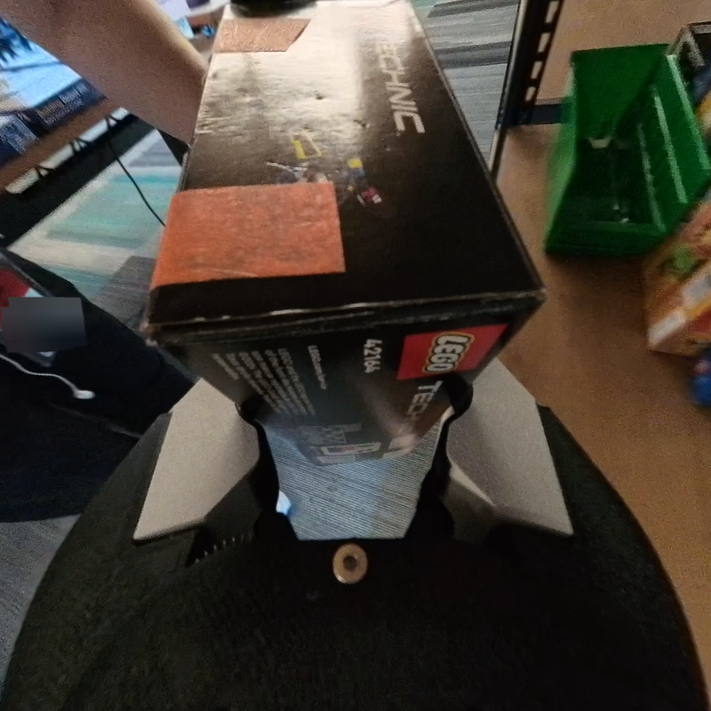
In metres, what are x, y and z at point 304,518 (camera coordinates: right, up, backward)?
(-0.146, -0.470, -0.859)

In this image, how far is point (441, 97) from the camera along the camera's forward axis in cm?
8.3

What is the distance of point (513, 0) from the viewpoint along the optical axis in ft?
9.549

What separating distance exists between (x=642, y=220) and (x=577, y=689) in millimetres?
437

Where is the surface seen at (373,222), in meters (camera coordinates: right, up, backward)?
(0.004, 0.028, -0.063)

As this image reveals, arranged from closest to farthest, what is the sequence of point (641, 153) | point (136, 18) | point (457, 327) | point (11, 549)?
point (457, 327) < point (136, 18) < point (641, 153) < point (11, 549)

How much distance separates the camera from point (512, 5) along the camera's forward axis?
2844 millimetres

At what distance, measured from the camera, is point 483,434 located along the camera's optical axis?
0.079m

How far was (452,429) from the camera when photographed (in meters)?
0.080

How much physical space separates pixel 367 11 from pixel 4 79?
4.714 feet

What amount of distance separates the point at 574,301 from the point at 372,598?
14.72 inches

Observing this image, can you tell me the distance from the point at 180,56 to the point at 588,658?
15.03 inches

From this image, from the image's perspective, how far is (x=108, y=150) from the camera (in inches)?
37.67

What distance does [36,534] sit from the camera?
0.952m

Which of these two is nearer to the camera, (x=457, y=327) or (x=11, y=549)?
(x=457, y=327)

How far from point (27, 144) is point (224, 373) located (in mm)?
1098

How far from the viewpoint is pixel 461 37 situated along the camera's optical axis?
263.9cm

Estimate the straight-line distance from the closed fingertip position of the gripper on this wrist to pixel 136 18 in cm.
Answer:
28.6

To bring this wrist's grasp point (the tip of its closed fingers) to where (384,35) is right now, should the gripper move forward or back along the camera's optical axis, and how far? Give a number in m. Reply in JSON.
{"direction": "back", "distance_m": 0.052}

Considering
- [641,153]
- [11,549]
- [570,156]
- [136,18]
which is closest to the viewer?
[136,18]

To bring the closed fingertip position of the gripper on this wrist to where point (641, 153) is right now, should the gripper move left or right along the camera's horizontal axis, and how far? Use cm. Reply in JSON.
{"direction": "right", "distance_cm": 34.1}

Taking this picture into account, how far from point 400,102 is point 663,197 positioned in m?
0.373

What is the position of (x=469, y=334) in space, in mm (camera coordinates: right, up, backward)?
(23, 4, -60)

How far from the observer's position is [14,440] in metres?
0.395

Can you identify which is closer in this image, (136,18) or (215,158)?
(215,158)

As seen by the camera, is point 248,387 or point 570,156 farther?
point 570,156

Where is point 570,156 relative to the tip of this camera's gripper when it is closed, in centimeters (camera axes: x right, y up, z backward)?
(21.5, 18.4, -14.2)
